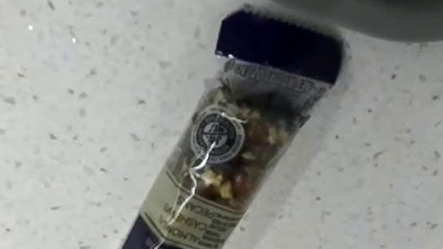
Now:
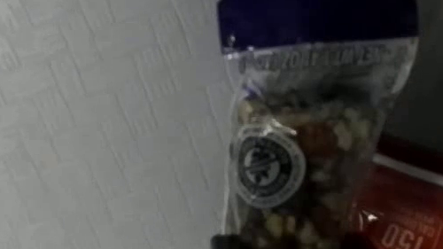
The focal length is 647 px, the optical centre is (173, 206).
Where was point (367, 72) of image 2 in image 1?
moved
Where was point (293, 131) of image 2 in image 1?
moved
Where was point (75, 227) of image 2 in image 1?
out of view
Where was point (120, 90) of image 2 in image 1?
out of view
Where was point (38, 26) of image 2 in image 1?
out of view
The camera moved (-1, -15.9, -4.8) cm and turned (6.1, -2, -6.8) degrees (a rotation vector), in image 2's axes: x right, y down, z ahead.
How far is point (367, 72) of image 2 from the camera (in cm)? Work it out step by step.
Same point in image 1: it moved, so can't triangulate
Estimated depth ≈ 14.4 cm
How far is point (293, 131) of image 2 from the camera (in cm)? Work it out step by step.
Same point in image 1: it moved, so can't triangulate
Estimated depth ≈ 14.5 cm
